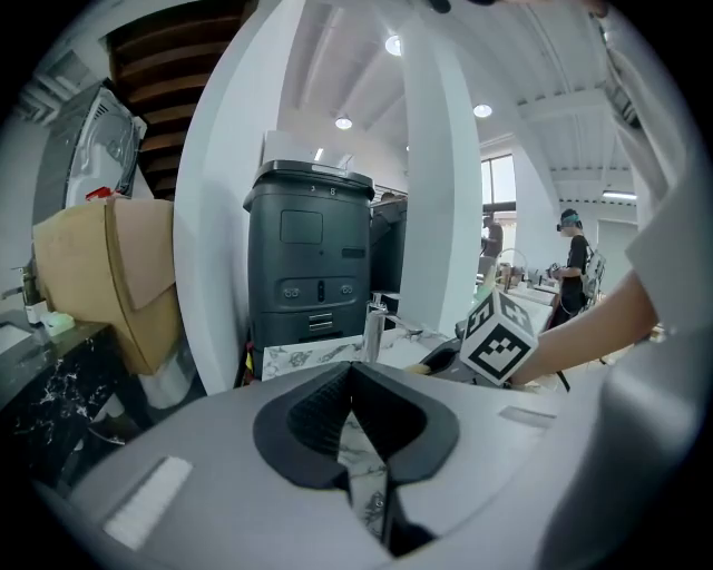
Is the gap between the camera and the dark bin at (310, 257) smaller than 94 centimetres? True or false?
True.
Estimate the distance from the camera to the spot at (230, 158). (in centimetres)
54.6
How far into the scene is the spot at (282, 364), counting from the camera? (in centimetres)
31.6
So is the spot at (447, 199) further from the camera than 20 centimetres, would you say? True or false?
True.
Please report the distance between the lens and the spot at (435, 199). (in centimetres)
52.8
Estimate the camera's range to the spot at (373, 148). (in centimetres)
456.1
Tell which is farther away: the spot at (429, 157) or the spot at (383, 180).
spot at (383, 180)
